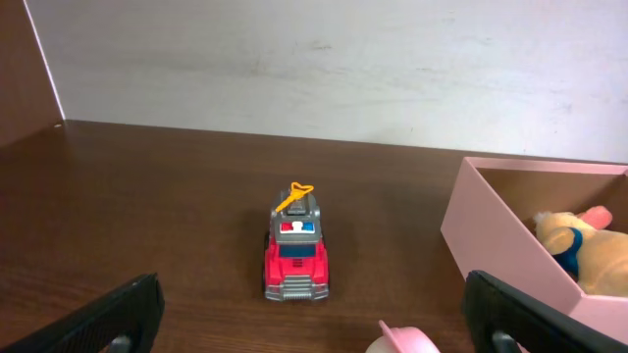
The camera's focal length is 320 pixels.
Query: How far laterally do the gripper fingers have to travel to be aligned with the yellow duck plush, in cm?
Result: 26.2 cm right
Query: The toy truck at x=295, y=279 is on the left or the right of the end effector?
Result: left
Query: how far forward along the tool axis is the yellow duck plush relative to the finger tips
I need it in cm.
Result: approximately 17.2 cm
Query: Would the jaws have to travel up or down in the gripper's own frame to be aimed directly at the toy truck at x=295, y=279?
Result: down
